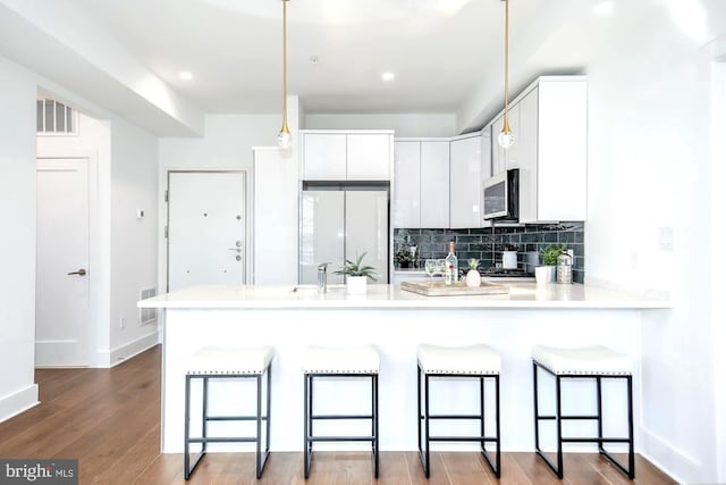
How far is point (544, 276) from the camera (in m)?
3.253
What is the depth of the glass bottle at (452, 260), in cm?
266.0
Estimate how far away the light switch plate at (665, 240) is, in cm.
233.2
